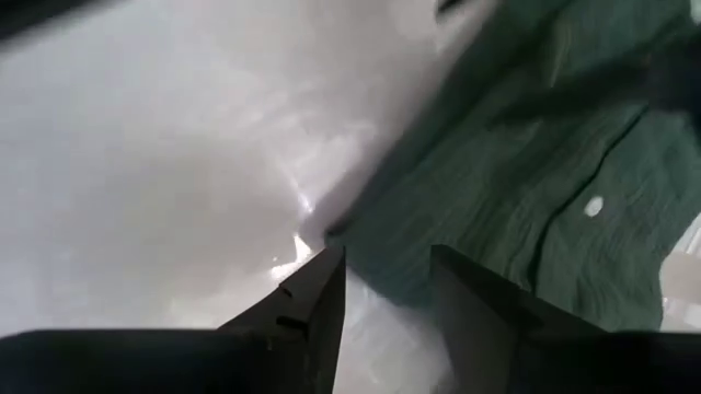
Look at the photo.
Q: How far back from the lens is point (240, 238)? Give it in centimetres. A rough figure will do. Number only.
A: 14
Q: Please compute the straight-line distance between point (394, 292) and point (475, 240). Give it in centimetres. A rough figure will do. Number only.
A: 6
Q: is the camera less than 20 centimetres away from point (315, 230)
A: yep
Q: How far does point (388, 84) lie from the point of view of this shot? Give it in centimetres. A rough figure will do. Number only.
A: 18
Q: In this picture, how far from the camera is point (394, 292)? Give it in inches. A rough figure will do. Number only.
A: 7
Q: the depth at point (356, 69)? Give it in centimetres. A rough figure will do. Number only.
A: 17
